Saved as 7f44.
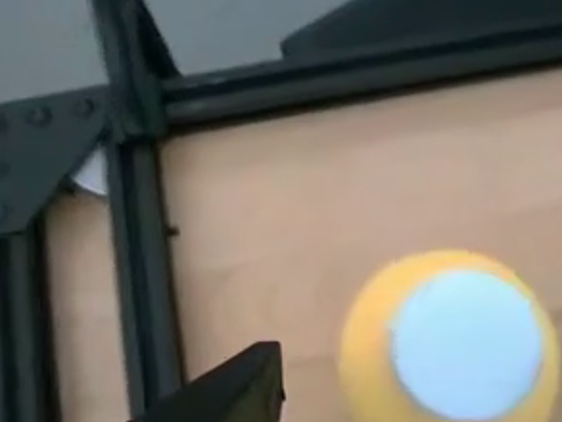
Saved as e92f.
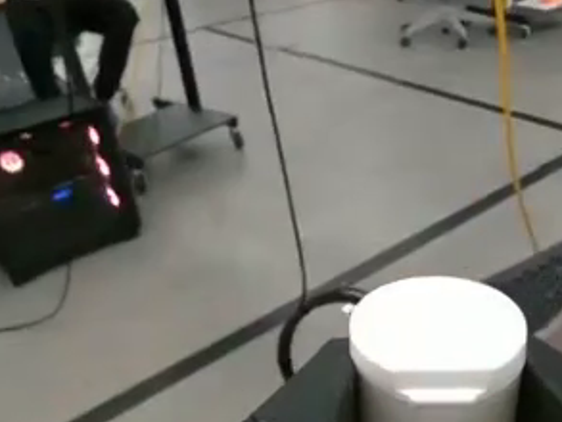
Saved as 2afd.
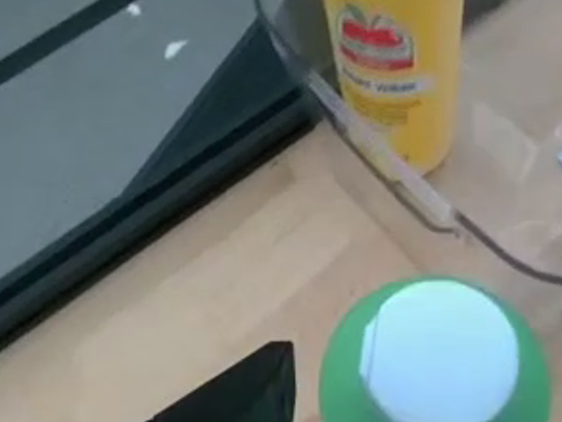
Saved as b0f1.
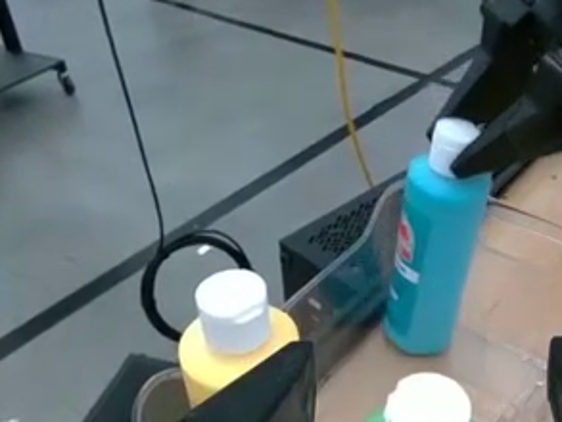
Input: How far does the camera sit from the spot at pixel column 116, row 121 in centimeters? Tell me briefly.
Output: About 273.9 cm from the camera.
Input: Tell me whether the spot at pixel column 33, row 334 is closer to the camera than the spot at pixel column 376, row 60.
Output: Yes.
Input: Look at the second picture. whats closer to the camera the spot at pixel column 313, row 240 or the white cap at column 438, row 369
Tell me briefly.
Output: The white cap at column 438, row 369, I think.
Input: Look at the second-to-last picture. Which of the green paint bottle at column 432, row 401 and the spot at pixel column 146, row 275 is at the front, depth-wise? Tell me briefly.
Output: the green paint bottle at column 432, row 401
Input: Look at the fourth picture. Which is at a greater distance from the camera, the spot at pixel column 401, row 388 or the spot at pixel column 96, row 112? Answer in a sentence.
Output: The spot at pixel column 96, row 112 is deeper.
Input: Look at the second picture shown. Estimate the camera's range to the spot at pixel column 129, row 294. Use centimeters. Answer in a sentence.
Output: That's 204.4 cm.
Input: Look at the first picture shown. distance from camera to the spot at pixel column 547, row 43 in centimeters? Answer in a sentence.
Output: I'd say 28.0 cm.
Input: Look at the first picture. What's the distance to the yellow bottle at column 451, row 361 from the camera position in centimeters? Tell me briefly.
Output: Depth: 10.0 cm.
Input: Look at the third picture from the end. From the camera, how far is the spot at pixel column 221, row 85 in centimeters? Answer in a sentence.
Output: It's about 387.0 cm away.
